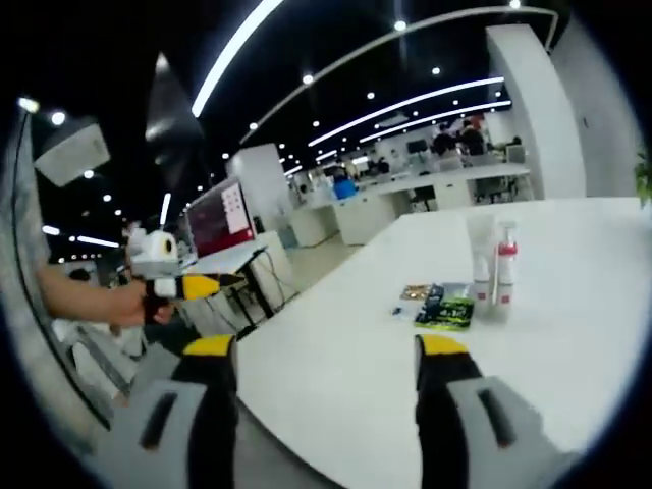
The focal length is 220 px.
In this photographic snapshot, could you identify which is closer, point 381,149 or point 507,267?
point 507,267

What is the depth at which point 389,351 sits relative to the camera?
332mm

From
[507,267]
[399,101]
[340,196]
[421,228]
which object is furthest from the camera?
[399,101]

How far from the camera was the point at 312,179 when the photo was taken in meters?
4.863

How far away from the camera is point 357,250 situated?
304.1 centimetres

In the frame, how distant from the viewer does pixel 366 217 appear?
289.8 cm

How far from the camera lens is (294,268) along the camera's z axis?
3.118m

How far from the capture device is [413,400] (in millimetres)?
218

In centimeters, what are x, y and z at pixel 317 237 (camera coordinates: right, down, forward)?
(-17.0, -9.4, 395.5)

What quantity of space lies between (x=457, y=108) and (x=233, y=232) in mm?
5819

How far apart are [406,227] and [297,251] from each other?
3.128 meters

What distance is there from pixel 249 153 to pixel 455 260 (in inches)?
189.23

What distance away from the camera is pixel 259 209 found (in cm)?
440.3

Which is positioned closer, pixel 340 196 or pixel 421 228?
pixel 421 228

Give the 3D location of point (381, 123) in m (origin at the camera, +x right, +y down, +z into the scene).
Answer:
(1.404, -3.047, 4.729)

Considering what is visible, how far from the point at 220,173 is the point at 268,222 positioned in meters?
2.037

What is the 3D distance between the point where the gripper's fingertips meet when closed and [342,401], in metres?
0.227

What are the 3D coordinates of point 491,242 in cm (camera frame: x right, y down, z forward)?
(27.4, 0.0, 27.7)

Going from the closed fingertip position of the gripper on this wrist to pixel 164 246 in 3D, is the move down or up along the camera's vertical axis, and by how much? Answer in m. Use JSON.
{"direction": "up", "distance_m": 0.051}

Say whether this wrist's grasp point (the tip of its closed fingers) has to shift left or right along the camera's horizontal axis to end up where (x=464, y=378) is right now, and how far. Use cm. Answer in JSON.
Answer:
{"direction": "right", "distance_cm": 4.0}

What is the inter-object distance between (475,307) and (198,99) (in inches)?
110.77

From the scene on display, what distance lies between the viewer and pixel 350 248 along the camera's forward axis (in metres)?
3.219

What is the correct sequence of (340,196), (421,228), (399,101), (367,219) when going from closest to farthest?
1. (421,228)
2. (367,219)
3. (340,196)
4. (399,101)

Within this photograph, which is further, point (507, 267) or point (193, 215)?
point (193, 215)

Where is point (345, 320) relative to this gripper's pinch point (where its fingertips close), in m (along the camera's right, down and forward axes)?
(0.033, 0.123, 0.342)

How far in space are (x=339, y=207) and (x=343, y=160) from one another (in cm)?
228.2

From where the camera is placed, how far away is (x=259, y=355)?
423 mm
